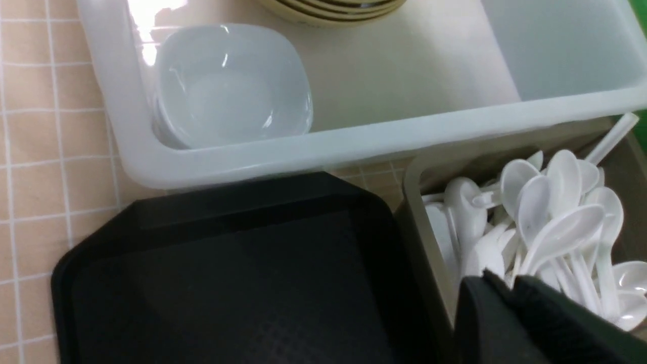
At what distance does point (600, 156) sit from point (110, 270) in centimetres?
48.8

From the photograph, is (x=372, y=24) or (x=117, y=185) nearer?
(x=117, y=185)

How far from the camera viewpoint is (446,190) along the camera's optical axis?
443 millimetres

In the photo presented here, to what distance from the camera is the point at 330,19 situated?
1.407 feet

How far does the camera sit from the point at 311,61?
20.73 inches

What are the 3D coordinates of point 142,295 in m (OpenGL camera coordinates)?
(-0.155, -0.085, -0.374)

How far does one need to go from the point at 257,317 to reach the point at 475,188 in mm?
232

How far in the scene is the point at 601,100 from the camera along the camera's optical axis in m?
0.419

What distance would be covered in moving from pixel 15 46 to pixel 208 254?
256 mm

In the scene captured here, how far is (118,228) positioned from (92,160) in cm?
7.6

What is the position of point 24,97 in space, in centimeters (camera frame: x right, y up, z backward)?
(-26.8, 8.0, -39.9)

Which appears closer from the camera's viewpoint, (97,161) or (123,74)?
(123,74)

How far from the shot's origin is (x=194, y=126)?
0.361 metres

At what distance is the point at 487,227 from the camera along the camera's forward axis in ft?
1.372

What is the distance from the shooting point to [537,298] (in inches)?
3.71

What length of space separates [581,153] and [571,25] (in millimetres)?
154

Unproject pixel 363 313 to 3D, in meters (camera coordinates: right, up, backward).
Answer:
(0.028, -0.115, -0.431)

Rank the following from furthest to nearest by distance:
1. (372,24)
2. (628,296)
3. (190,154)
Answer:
(372,24) → (628,296) → (190,154)

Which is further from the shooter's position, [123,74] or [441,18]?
[441,18]

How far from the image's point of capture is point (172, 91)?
0.357m

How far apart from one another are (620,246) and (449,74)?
0.929ft

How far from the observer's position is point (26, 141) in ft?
1.270

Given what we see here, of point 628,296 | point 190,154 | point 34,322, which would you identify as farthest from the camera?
point 628,296
